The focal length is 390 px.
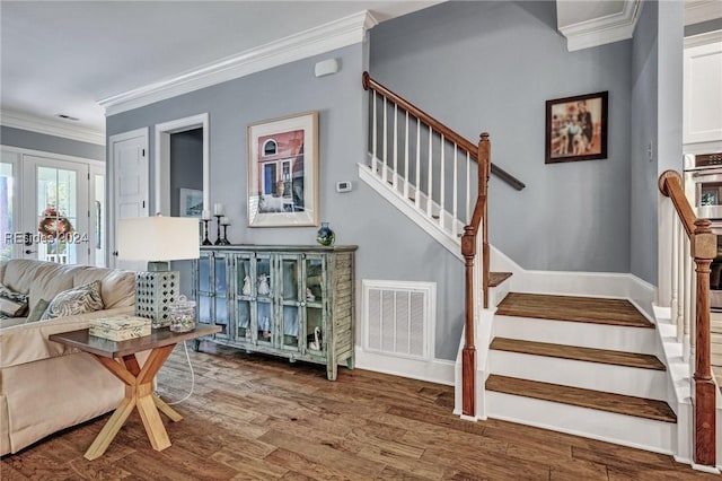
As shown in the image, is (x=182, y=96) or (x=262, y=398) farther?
(x=182, y=96)

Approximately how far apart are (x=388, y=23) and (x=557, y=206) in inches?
101

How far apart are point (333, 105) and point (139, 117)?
301cm

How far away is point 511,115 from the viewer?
3.63 meters

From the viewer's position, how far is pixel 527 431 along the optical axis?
7.27ft

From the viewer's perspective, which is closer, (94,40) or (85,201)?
(94,40)

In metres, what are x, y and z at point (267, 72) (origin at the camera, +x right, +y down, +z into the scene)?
(-0.94, -1.70, 3.94)

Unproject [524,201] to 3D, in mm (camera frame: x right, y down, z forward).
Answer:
(1514, -361, 3609)

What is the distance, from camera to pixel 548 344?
2.64m

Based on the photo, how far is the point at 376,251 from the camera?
3.31m

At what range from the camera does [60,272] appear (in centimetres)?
310

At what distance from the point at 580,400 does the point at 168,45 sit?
4.43m

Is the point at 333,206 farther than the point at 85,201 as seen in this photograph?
No

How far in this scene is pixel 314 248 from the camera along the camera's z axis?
3100 millimetres

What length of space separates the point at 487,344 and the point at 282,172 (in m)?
2.45

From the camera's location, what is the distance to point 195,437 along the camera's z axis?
85.4 inches

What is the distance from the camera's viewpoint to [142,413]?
2084 millimetres

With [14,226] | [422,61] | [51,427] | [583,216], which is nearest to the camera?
[51,427]

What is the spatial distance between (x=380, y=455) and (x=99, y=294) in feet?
6.69

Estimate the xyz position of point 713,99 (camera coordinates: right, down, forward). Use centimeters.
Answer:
(282, -112, 311)

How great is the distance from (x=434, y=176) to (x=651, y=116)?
1.80 meters

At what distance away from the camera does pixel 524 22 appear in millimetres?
3543

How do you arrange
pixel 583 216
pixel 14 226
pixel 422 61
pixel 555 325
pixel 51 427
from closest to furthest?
pixel 51 427, pixel 555 325, pixel 583 216, pixel 422 61, pixel 14 226
